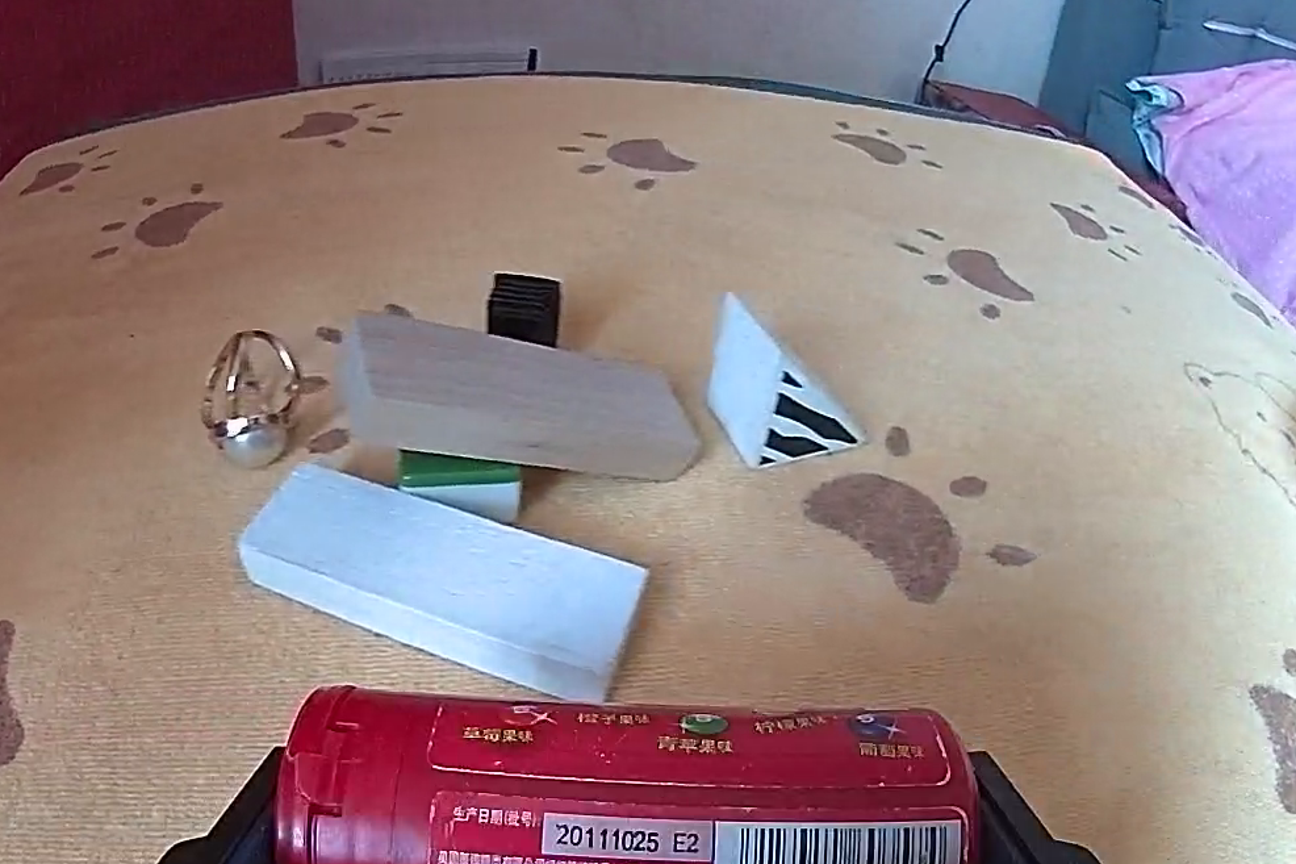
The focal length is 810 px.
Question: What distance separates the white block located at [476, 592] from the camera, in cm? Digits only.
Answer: 16.8

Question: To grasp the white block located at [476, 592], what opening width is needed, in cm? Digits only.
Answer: 3.2

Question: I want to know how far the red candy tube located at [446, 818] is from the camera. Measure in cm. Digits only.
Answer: 9.0

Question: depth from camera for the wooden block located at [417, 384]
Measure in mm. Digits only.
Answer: 164

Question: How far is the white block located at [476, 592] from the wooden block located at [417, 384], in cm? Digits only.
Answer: 4.5

